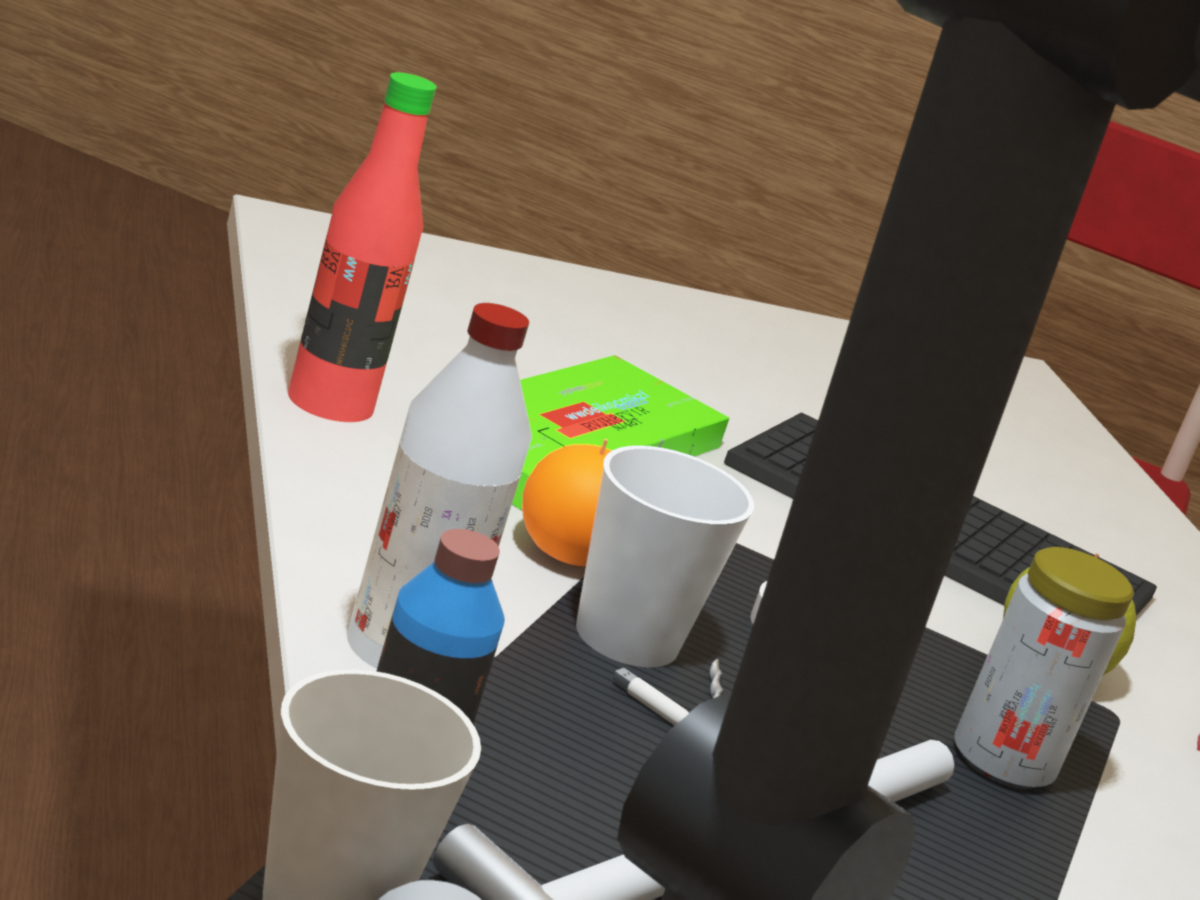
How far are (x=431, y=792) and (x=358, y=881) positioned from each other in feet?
0.180

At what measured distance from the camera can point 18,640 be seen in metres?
2.374

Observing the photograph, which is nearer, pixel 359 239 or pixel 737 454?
pixel 359 239

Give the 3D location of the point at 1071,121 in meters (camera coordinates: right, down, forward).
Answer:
(0.130, -0.090, 0.566)

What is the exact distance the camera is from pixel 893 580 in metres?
0.633

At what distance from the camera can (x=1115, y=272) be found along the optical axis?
3.311 metres

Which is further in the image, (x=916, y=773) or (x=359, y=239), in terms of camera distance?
(x=359, y=239)

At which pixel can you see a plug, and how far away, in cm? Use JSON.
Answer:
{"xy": [649, 696], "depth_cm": 115.2}

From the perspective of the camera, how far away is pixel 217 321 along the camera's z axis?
3361 millimetres

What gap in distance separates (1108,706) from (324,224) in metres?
0.766

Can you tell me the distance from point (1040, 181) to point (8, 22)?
3593 mm

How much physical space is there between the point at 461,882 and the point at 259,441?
18.00 inches

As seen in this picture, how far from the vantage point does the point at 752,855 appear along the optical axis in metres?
0.677

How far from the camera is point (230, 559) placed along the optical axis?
2.679 m

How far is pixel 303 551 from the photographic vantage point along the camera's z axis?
1205mm

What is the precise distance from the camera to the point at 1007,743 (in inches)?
46.38

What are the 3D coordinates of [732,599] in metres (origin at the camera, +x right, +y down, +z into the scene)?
(0.084, 0.095, 1.308)

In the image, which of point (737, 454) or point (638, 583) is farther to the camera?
point (737, 454)
